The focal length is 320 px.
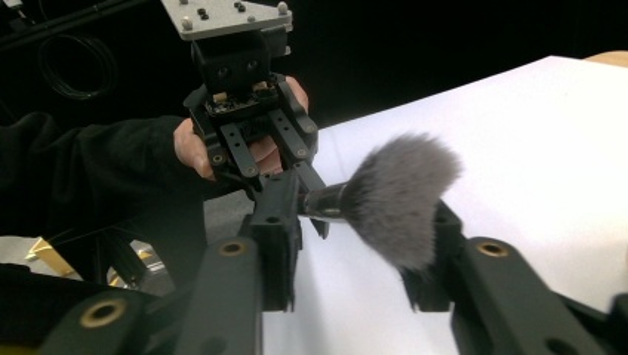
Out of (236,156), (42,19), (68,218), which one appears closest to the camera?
(236,156)

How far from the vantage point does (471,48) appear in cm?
82.2

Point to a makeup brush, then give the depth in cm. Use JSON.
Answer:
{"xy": [396, 195], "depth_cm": 6.9}

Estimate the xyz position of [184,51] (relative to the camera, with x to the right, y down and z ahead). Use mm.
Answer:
(-386, -376, 955)

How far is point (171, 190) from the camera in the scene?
358 mm

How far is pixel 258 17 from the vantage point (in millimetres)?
187

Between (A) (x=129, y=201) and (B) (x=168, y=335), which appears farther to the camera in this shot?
(A) (x=129, y=201)

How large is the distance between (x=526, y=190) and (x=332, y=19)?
0.606m

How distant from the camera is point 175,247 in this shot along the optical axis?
0.449 m

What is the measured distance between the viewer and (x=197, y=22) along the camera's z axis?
0.178 metres

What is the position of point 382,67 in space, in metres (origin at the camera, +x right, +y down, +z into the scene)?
(0.173, -0.275, 0.805)

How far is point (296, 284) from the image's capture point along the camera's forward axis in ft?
0.893

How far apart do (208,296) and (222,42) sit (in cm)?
17.2

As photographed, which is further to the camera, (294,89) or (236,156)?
(294,89)

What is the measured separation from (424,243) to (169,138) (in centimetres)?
31.1

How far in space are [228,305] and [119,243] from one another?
151.4 cm

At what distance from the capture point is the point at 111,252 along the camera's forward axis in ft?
4.331

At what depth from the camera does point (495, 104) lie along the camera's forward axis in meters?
0.439
